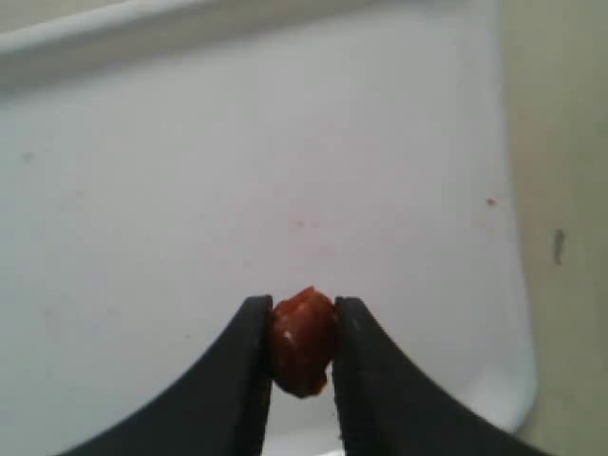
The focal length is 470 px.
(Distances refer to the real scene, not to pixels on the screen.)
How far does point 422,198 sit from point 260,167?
0.203ft

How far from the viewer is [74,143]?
17.9 centimetres

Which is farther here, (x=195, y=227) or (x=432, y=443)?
(x=195, y=227)

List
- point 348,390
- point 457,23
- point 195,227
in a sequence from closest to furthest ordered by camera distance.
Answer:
point 348,390 < point 457,23 < point 195,227

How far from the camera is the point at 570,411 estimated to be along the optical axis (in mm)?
190

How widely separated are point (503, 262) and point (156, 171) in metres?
0.14

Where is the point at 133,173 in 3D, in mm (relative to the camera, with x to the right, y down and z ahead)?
(-65, -13, 180)

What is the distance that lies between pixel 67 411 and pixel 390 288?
144mm

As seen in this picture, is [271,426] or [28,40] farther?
[271,426]

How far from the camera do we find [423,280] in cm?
18.1

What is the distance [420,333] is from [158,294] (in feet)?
0.34

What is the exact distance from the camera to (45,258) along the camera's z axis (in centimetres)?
18.7

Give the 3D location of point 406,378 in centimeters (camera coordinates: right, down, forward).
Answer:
(1.8, 2.9, 8.0)

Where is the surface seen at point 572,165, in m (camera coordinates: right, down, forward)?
(0.099, -0.015, 0.173)

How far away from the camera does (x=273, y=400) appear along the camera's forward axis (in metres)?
0.19

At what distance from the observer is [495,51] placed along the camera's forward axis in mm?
165

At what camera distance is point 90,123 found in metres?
0.18

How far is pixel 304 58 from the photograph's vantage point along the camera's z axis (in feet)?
0.56

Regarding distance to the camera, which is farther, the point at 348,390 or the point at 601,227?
the point at 601,227

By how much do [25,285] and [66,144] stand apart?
60 mm

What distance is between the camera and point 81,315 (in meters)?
0.19

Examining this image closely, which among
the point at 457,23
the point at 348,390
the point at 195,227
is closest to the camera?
the point at 348,390
